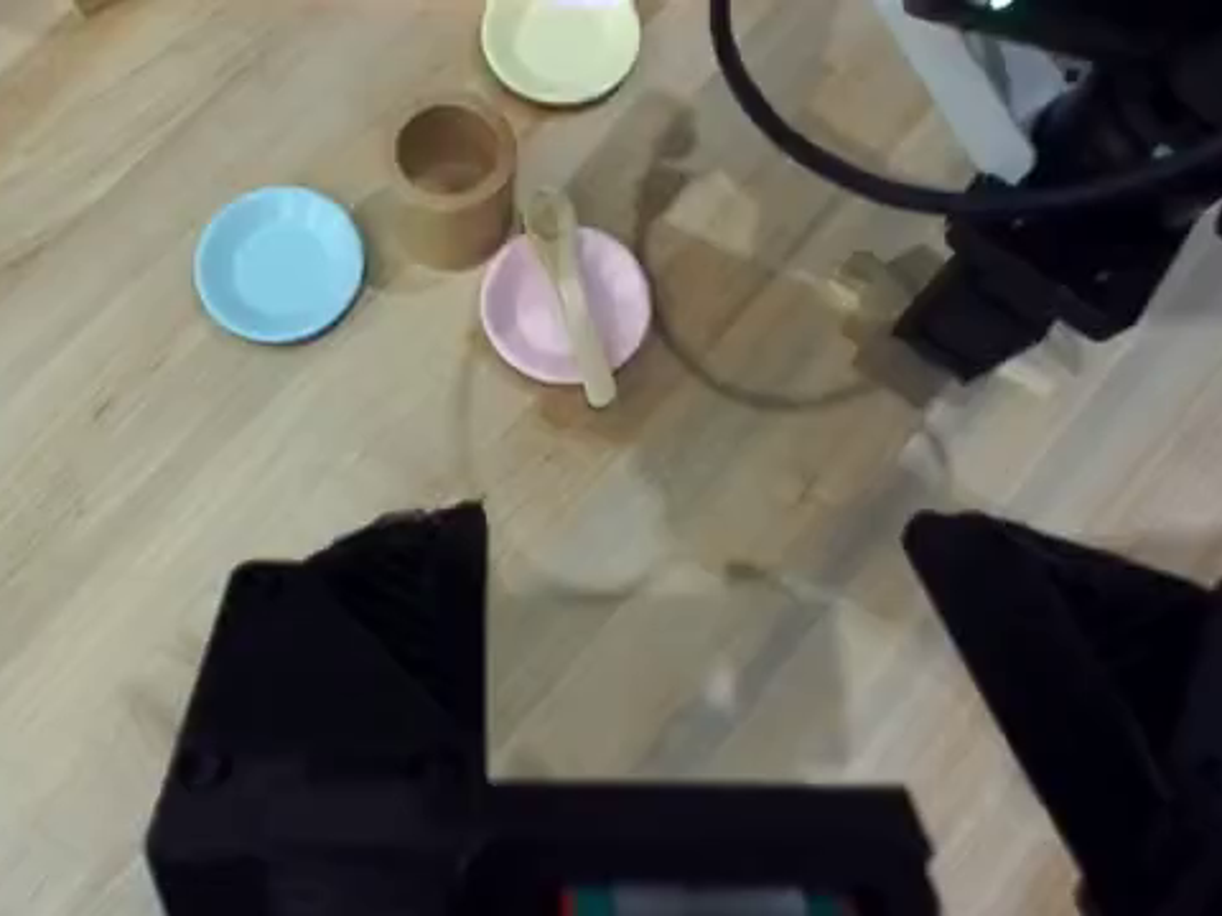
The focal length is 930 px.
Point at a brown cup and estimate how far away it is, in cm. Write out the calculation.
Position in the image: (454, 138)
Edge pixels: (454, 95), (454, 268)
Span in the image = 268 − 95 = 173 px
True span ≈ 7.5 cm
Distance = focal length × true span ÷ span in the image = 930 × 7.5 ÷ 173 = 40.3 cm
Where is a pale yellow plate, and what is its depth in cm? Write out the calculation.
Position in the image: (561, 41)
Edge pixels: (484, 53), (637, 53)
Span in the image = 637 − 484 = 153 px
True span ≈ 7.7 cm
Distance = focal length × true span ÷ span in the image = 930 × 7.7 ÷ 153 = 46.8 cm
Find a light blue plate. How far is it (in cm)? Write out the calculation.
Position in the image: (278, 250)
Edge pixels: (194, 264), (362, 264)
Span in the image = 362 − 194 = 168 px
True span ≈ 7.9 cm
Distance = focal length × true span ÷ span in the image = 930 × 7.9 ÷ 168 = 43.7 cm
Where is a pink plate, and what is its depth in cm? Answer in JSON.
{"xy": [523, 316], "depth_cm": 43.6}
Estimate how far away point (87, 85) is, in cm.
47.3
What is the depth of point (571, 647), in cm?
40.4
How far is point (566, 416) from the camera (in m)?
0.429
